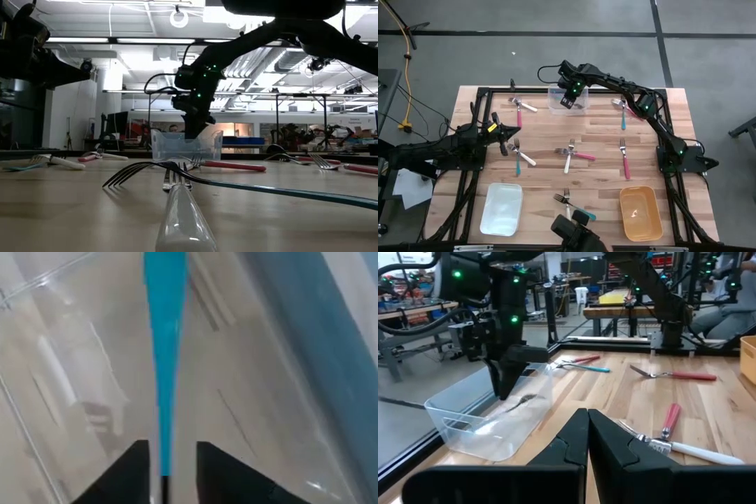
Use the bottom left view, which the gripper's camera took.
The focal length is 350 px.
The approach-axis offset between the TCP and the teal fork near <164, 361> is 4.5 centimetres.
